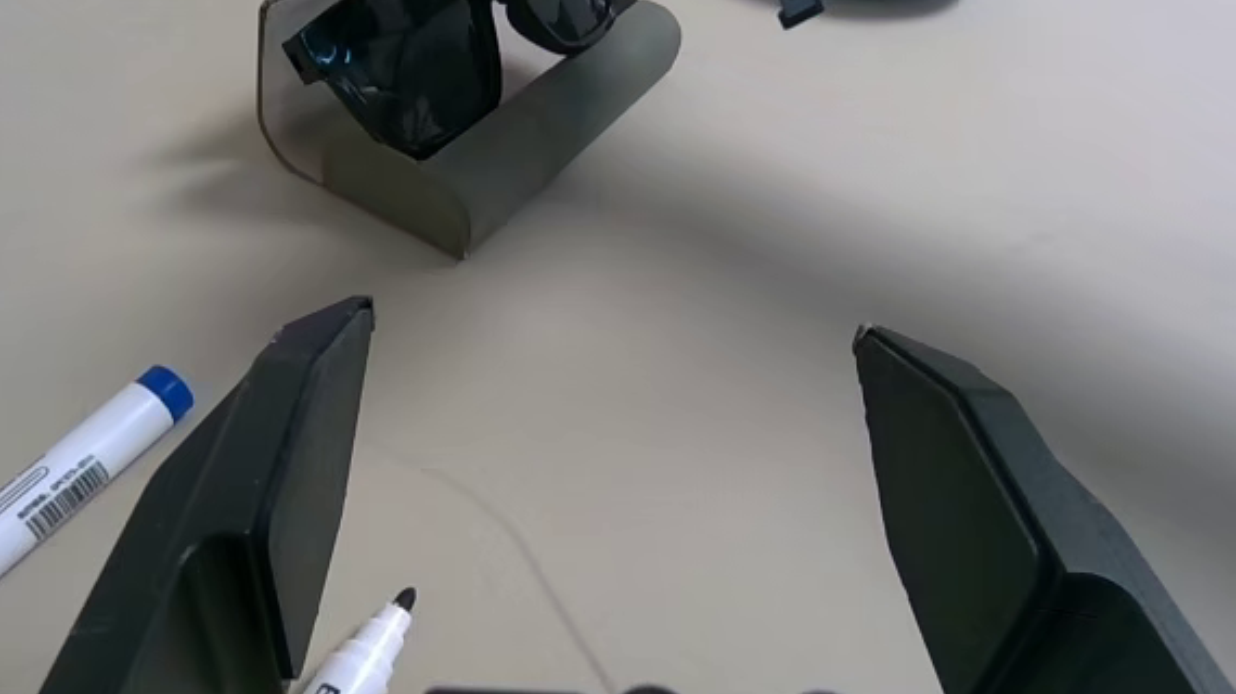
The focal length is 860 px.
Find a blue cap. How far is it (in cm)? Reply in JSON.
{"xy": [163, 382], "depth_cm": 21.0}
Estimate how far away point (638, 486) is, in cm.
22.9
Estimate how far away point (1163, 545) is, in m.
0.240
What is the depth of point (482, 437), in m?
0.232
